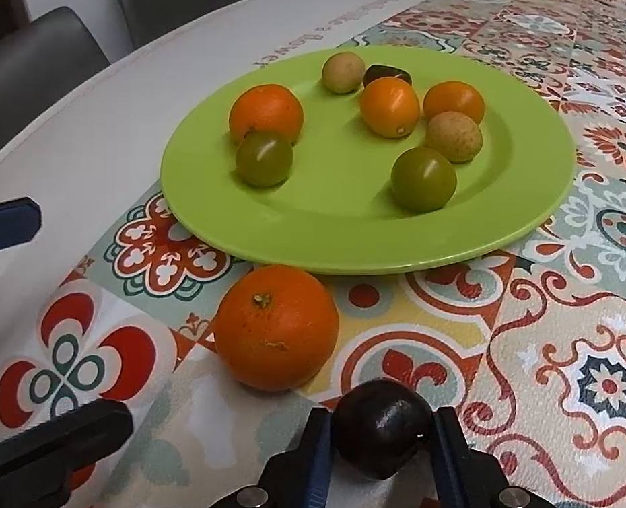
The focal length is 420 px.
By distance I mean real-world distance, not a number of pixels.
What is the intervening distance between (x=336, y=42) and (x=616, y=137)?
0.854ft

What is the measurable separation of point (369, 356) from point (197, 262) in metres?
0.09

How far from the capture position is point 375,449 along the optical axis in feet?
0.32

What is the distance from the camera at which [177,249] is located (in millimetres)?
191

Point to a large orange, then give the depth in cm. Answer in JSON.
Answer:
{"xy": [276, 335], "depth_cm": 11.8}

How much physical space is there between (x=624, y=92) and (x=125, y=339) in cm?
40.2

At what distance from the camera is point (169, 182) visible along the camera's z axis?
195 millimetres

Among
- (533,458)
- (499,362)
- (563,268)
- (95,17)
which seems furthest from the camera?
(95,17)

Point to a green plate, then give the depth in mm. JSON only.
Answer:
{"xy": [511, 221], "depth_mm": 147}

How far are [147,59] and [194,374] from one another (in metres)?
0.43

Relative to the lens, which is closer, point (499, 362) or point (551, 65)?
point (499, 362)

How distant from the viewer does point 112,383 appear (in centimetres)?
14.8

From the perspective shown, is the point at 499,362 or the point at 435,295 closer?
the point at 499,362

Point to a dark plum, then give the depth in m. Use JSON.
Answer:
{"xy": [381, 428], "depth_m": 0.100}

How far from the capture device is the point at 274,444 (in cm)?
12.3

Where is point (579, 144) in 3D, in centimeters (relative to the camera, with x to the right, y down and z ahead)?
(16.0, -7.4, 21.2)

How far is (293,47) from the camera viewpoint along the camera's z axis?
0.36 meters

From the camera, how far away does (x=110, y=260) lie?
0.642 ft

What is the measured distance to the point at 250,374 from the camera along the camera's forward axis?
12.2 cm

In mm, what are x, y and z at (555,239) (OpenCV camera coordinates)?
(107, -9, 163)
